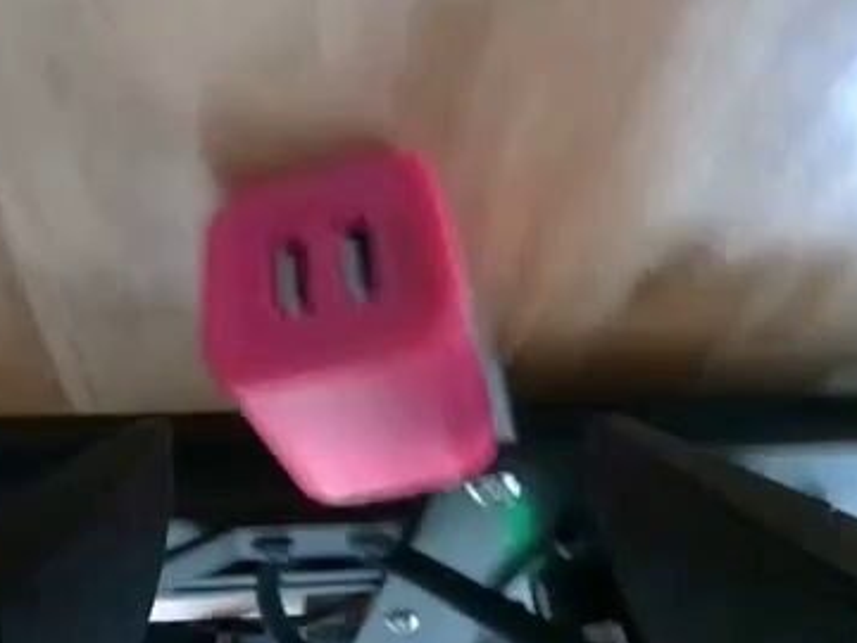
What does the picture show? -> A blurry close-up shows a pinkish-red block-shaped charger against a wooden surface, with dark gripper fingers, cables and metal parts below.
Let me know the depth of the red charger at pixel [343, 325]. Measure in centimeters. A rough figure will do. -> 10
To center the red charger at pixel [343, 325] on the gripper's axis, what sideways and vertical motion is required? Measure in centimeters. A rough figure will do. Count right and down as positive. -> (-1, -2)
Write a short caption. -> A pinkish-red charger with two slots sits above a robot gripper and a wooden surface.
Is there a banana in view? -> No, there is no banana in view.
